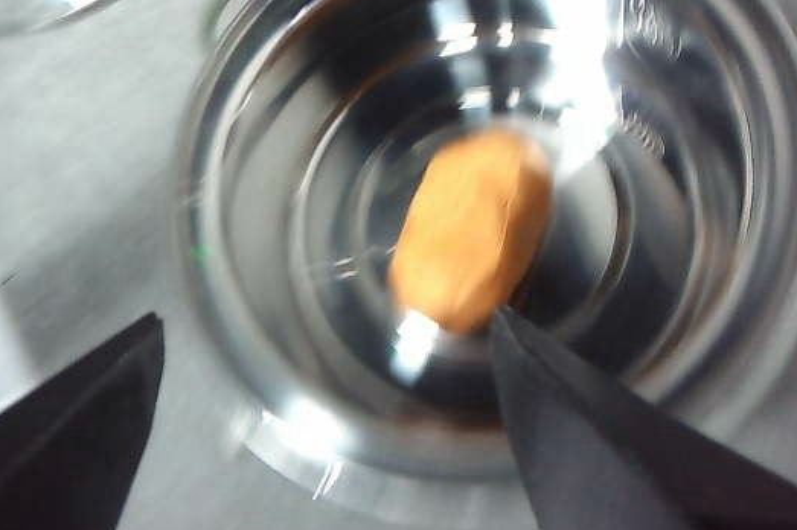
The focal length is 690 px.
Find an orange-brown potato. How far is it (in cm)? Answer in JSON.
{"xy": [480, 209], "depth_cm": 27.9}
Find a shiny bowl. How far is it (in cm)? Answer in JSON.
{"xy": [550, 9], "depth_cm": 30.7}
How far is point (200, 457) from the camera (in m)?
0.39
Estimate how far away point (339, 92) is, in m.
0.37
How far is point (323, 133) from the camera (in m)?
0.38
